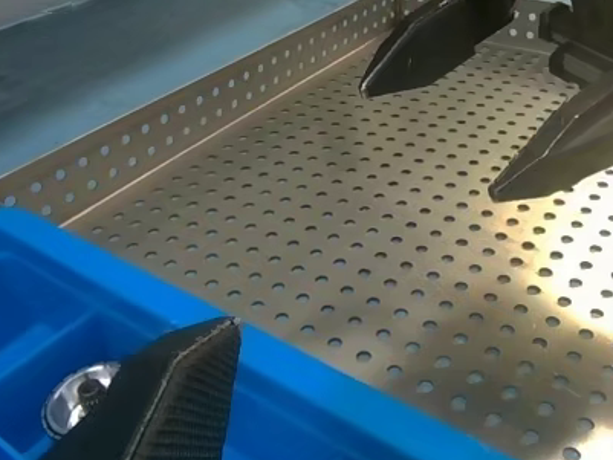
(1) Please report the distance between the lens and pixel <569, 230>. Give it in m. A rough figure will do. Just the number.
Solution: 0.30
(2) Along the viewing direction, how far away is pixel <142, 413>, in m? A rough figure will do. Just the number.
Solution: 0.07
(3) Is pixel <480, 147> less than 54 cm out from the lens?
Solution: yes
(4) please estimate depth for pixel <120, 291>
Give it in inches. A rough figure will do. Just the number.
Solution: 8
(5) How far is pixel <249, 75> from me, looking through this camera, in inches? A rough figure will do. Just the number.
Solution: 17
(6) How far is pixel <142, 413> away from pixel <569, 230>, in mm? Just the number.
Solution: 279
